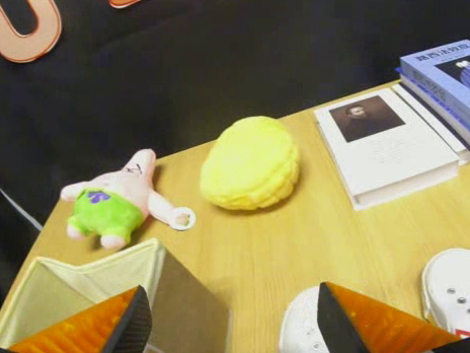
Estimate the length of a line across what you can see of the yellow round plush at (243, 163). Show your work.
True size ≈ 13.8 cm
Edges: (204, 163), (298, 163)
Size in the image = 298 - 204 = 94 px
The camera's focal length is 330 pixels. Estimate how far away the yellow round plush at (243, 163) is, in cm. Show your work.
Distance = focal length × true size / size in the image = 330 × 13.8 / 94 = 48.4 cm
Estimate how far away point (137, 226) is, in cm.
54.1
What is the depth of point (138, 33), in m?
0.734
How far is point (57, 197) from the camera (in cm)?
103.8
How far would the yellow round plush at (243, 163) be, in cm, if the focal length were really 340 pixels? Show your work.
Distance = focal length × true size / size in the image = 340 × 13.8 / 94 = 49.9 cm
